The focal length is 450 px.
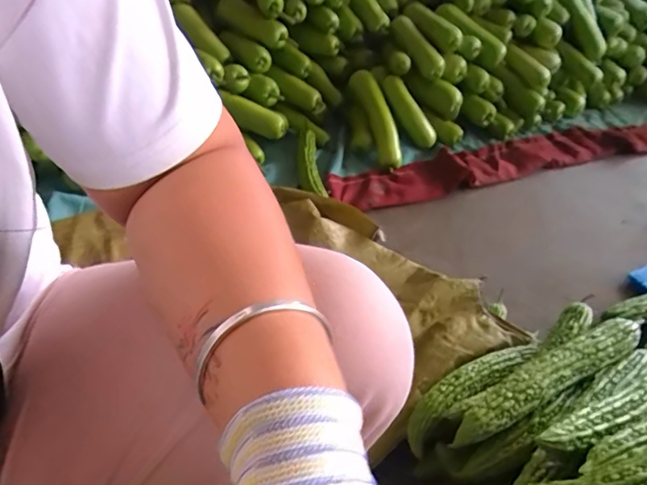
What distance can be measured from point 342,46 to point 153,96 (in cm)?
101.1

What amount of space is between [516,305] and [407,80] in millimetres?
644

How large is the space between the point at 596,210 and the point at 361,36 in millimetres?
736

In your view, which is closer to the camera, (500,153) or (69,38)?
(69,38)

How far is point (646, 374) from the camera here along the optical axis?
1.743 ft

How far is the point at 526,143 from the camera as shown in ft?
3.943

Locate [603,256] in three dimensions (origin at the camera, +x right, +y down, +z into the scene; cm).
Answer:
(57.2, 3.0, 91.3)

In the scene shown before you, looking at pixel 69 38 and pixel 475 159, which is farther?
pixel 475 159

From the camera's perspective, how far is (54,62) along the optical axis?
0.635ft

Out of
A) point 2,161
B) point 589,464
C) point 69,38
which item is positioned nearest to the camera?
point 69,38

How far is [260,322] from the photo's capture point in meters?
0.181

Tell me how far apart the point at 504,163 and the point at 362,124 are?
375mm

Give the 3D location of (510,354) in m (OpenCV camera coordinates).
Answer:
(0.265, 0.159, 0.634)

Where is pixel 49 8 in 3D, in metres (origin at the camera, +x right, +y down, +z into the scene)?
(-0.112, -0.096, 0.183)

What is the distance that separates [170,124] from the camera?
9.15 inches

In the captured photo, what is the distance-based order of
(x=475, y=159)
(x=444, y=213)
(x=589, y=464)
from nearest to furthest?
(x=589, y=464)
(x=444, y=213)
(x=475, y=159)

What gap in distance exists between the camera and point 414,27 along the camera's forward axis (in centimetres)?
111.5

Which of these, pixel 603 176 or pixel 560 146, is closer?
pixel 603 176

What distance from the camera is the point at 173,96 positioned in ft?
0.753

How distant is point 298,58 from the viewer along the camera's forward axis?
43.21 inches

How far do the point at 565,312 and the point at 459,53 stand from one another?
29.89 inches

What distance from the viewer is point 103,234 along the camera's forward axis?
79.4cm

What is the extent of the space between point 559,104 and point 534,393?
100.5 cm
